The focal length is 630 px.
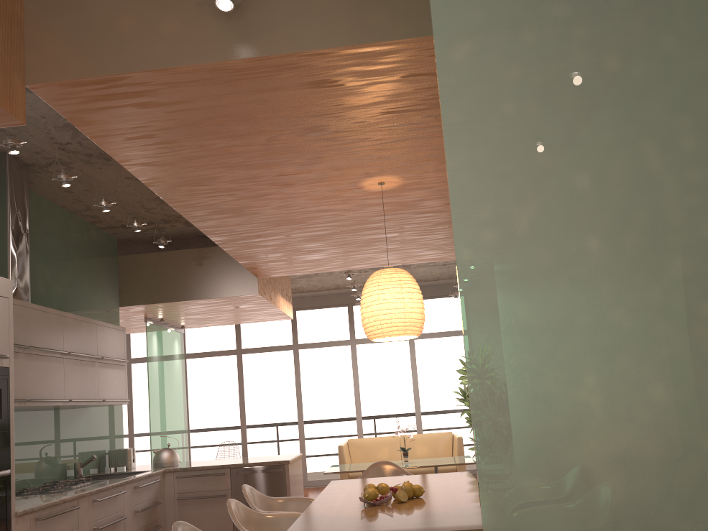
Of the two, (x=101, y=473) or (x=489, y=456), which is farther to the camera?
(x=101, y=473)

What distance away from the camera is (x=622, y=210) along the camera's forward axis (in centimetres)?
135

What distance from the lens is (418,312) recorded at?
393 centimetres

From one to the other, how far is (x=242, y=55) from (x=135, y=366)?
31.7 ft

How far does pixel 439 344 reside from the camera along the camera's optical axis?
10932mm

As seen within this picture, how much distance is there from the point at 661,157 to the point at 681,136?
62 mm

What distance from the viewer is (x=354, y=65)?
2.78 metres

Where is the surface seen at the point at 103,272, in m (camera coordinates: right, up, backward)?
(-2.63, -0.08, -6.66)

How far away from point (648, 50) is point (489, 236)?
0.53 meters

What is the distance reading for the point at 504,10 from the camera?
146 centimetres

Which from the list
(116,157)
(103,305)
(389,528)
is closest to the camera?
(389,528)

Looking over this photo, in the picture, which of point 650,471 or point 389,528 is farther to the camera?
point 389,528

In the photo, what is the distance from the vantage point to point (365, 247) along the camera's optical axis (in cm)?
591

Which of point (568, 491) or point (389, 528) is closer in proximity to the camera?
point (568, 491)

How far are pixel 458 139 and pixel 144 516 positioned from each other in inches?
197

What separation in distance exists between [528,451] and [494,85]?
0.79 meters

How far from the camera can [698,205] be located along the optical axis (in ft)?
4.39

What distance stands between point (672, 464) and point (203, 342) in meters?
10.6

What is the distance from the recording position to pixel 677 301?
1.30m

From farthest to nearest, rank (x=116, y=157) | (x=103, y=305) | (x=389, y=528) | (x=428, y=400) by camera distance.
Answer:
(x=428, y=400), (x=103, y=305), (x=116, y=157), (x=389, y=528)

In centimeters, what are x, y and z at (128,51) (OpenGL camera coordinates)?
(-93, 88, -271)

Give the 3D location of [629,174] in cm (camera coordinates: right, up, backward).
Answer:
(58, 19, -136)

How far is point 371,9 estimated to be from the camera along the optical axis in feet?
8.74
